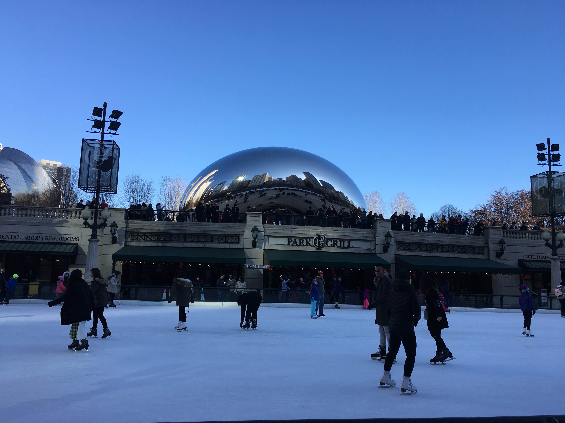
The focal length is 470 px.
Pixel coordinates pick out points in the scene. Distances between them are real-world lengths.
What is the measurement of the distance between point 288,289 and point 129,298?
300 inches

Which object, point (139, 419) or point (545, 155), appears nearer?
point (139, 419)

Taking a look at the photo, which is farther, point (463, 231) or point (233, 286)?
point (463, 231)

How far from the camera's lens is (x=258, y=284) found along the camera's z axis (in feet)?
89.9

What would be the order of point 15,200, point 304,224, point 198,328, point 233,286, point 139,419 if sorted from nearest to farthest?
point 139,419
point 198,328
point 233,286
point 304,224
point 15,200

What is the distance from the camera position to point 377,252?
1148 inches

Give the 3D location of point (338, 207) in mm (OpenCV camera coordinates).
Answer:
(3992, -275, 33375)

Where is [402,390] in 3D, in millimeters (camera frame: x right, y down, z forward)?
(1390, 2082, 5418)

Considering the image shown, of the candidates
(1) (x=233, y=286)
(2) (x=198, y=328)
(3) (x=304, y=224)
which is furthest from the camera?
(3) (x=304, y=224)

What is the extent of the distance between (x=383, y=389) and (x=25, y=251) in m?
25.7

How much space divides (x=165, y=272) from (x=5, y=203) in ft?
91.0

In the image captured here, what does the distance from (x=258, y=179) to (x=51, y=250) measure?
44.4 feet

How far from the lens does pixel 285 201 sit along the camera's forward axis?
3106 centimetres

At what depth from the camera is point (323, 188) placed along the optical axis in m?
33.1

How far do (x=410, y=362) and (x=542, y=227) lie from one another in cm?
4772

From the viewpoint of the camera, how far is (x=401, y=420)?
8.58 feet

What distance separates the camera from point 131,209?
28844 mm

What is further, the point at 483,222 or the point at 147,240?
the point at 483,222

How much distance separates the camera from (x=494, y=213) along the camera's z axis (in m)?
60.5

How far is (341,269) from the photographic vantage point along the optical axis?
96.3 feet

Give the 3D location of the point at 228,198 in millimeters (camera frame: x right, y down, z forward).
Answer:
(-3730, -926, 31984)

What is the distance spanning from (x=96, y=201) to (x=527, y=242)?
27.2 metres

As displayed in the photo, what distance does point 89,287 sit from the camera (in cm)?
859
